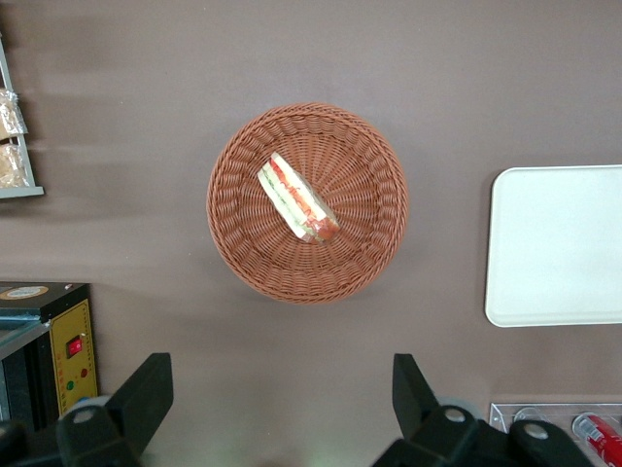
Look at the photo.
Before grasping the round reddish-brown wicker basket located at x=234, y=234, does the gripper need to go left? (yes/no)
Yes.
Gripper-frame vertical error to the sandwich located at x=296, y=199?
Up 4.6 centimetres.
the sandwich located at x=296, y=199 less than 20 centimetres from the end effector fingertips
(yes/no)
No.
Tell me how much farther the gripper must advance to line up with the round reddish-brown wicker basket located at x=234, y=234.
42.3 centimetres.
